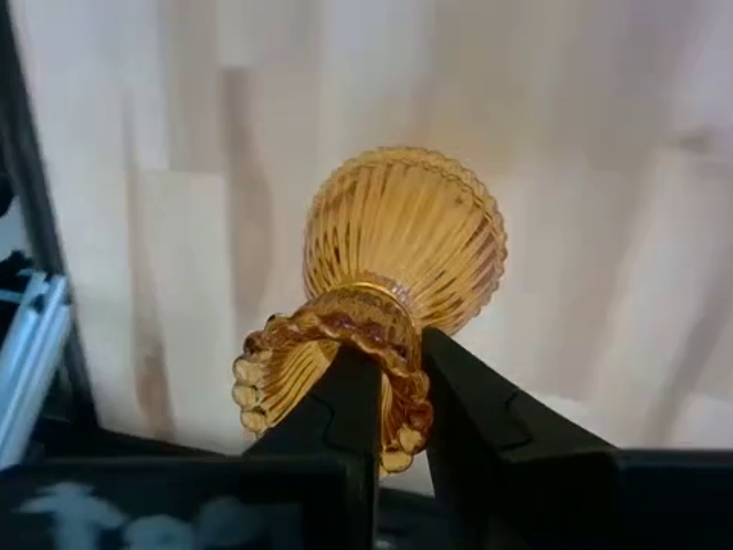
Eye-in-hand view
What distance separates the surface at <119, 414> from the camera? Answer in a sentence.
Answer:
Measured from the camera, the surface at <119, 414> is 30.6 cm away.
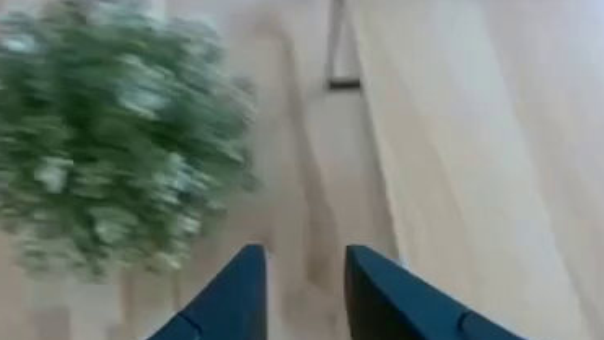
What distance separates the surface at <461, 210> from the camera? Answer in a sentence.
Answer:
Measured from the camera, the surface at <461, 210> is 31.2 cm away.
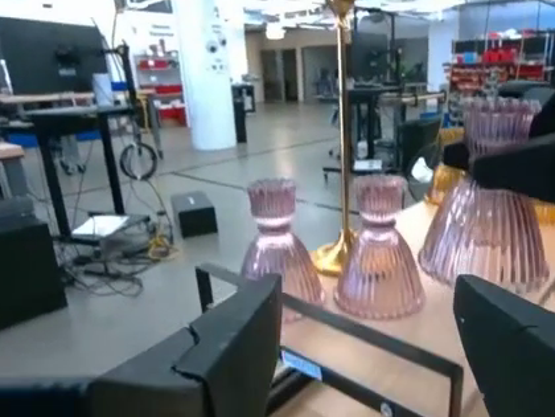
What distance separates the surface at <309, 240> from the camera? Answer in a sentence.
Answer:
Measured from the camera, the surface at <309, 240> is 304.4 cm away.
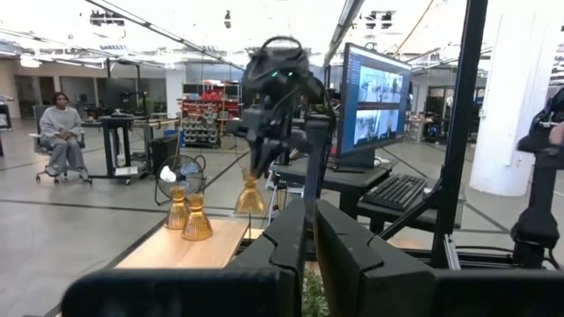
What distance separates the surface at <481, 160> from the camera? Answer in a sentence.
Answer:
Measured from the camera, the surface at <481, 160> is 301.1 cm away.
